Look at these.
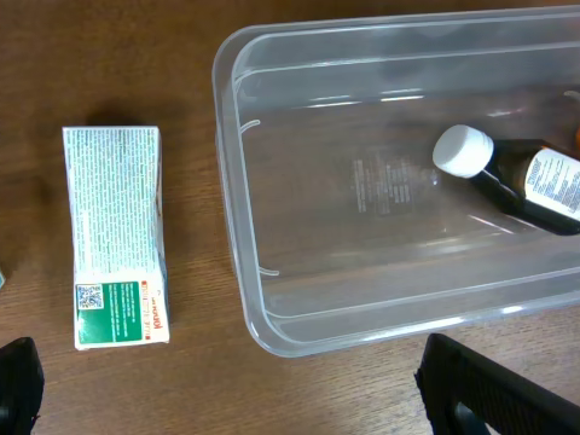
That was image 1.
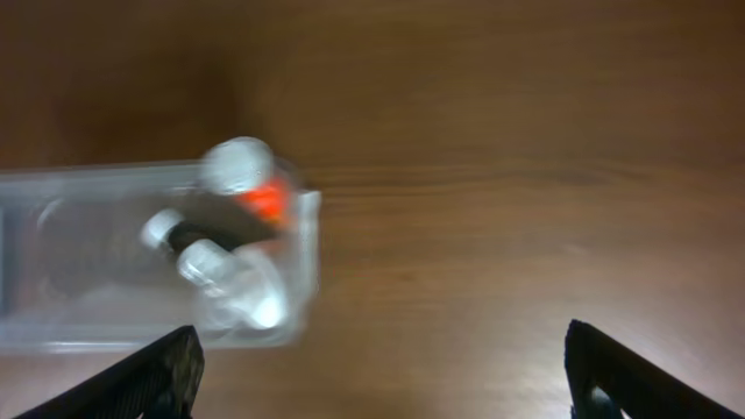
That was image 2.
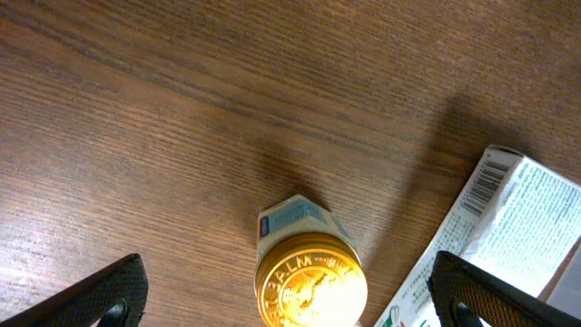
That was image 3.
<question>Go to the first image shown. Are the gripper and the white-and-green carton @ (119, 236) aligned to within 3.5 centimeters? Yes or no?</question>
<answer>no</answer>
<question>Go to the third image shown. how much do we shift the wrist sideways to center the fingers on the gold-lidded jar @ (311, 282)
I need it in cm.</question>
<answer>Something like 0.8 centimeters to the right.</answer>
